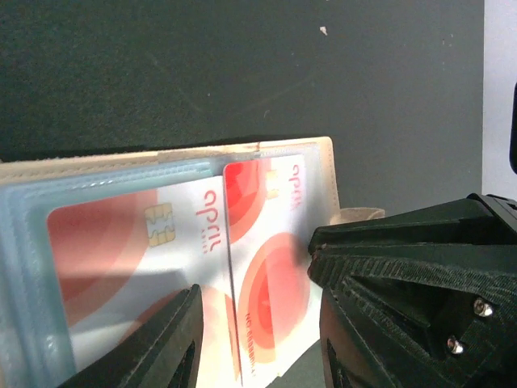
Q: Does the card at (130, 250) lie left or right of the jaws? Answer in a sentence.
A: With the gripper as reference, the card at (130, 250) sits to the left.
